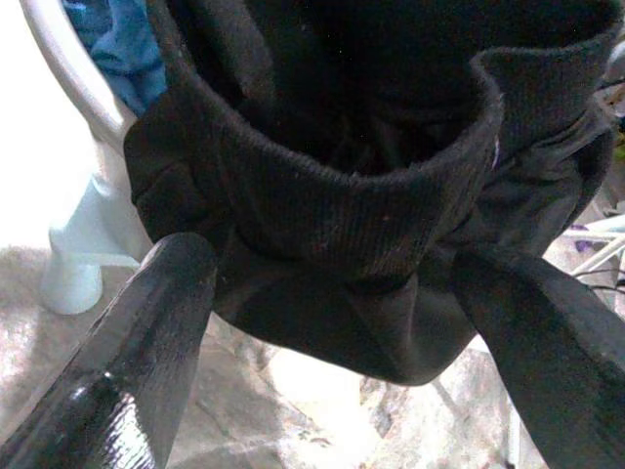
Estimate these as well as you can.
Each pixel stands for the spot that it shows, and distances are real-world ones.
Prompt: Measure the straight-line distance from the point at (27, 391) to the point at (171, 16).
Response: 65.5 cm

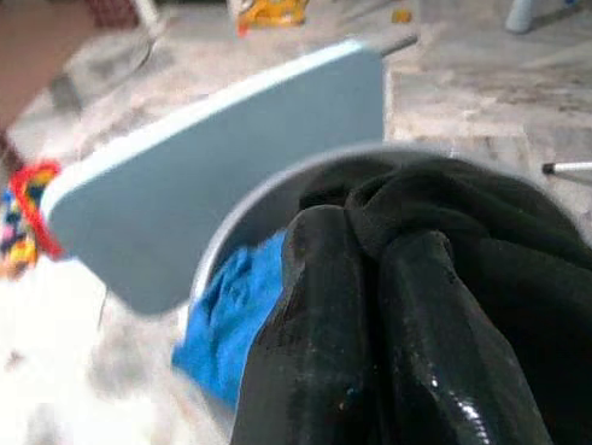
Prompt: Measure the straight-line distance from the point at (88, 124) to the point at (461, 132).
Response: 113.2 cm

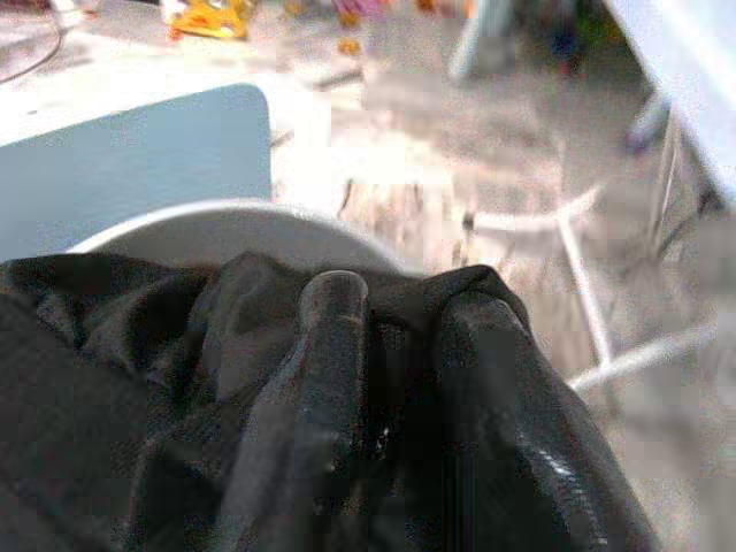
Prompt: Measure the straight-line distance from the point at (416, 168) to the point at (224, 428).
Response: 131.9 cm

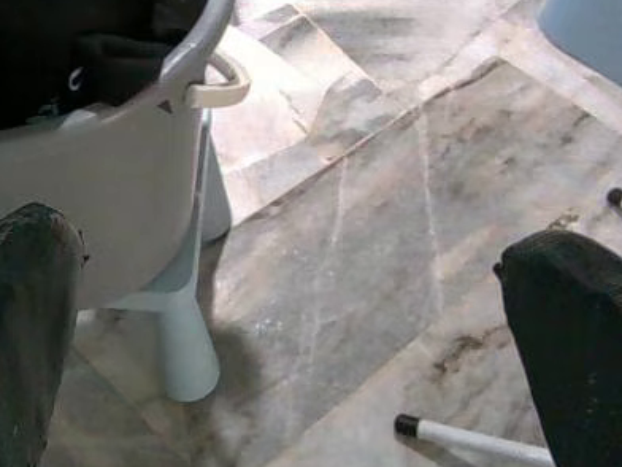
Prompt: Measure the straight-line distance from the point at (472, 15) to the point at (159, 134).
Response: 105.3 cm

